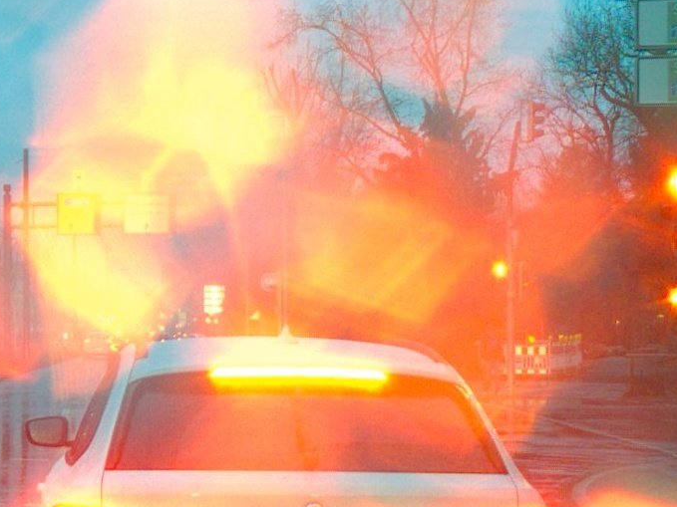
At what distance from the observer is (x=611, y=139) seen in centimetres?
1702

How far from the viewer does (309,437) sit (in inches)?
193

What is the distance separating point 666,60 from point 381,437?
12.6 metres

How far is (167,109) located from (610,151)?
53.0 meters

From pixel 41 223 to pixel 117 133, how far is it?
193 inches

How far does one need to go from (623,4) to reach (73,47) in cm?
5360

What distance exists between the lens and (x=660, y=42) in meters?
16.8

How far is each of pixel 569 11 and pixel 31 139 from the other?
176ft

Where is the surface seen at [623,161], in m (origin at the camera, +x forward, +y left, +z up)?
(16.93, -2.91, 0.89)

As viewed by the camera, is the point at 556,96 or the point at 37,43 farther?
the point at 37,43

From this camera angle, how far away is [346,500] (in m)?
4.84

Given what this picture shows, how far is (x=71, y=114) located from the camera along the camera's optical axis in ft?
224

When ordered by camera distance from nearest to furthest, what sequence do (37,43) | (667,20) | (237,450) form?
(237,450) < (667,20) < (37,43)

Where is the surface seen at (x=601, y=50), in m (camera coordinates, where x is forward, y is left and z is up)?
(16.97, -2.69, 1.99)

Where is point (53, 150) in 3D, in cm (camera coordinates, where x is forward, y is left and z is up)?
(6834, 1222, 420)

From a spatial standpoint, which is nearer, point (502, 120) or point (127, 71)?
point (502, 120)

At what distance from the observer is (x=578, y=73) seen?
17.0m

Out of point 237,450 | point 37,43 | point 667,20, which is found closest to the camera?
point 237,450

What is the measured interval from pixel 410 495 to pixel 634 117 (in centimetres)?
1251

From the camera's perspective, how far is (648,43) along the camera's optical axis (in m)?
16.8

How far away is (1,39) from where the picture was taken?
67614 mm

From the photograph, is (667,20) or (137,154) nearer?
(667,20)

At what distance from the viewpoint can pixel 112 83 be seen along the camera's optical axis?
68517mm
